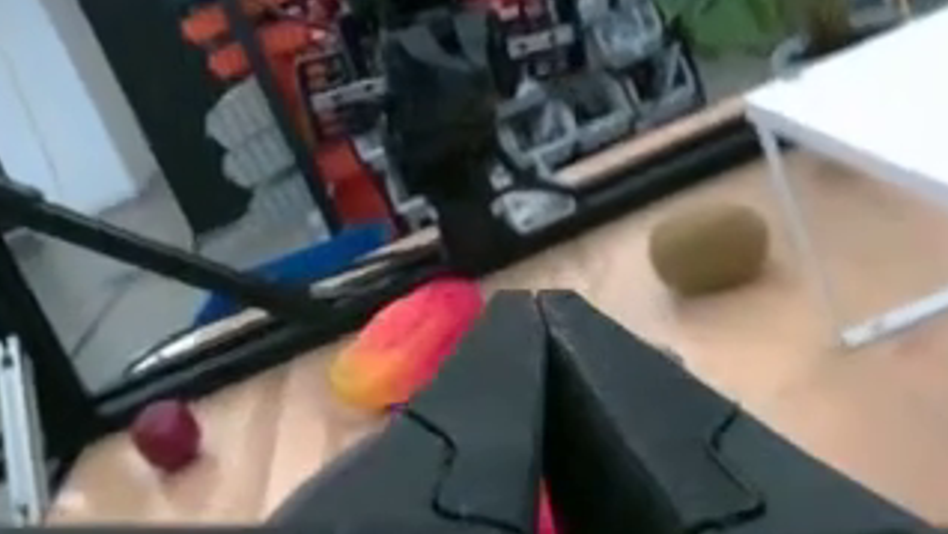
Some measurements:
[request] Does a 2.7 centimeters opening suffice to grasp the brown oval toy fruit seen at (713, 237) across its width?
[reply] no
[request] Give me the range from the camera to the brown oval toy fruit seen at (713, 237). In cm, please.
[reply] Its depth is about 57.6 centimeters.
